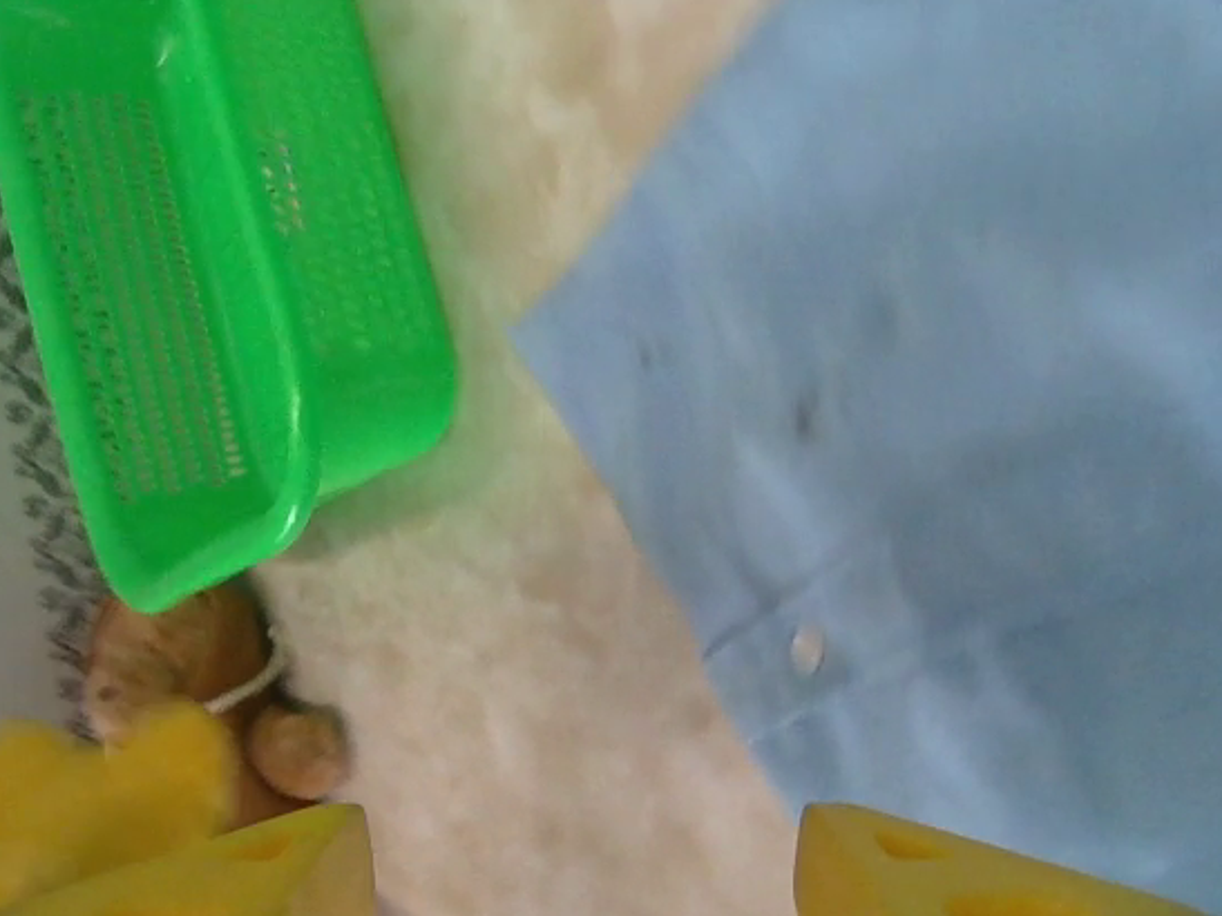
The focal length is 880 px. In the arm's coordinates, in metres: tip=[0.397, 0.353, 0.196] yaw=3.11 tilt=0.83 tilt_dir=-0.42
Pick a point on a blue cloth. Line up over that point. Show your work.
Blue cloth: pixel (919, 358)
Spot straight below the gripper: (1091, 571)
Gap right in the image ≈ -0.048 m
Gap up in the image ≈ 0.053 m
Image right, in the arm's axes = (cos(yaw), sin(yaw)) = (cos(3.11), sin(3.11)) = (-1.000, 0.032)
Image up, in the arm's axes = (-sin(yaw), cos(yaw)) = (-0.032, -1.000)
Move = gap right × image right + gap up × image up = -0.048 × (-1.000, 0.032) + 0.053 × (-0.032, -1.000) = (0.046, -0.055) m
Target = tip + move = (0.397, 0.353) + (0.046, -0.055) = (0.443, 0.298) m
Length of the move = √(0.046² + (-0.055)²) = 0.072 m
Lined up already (within 0.02 m)? 0.072 ≥ 0.02, so no
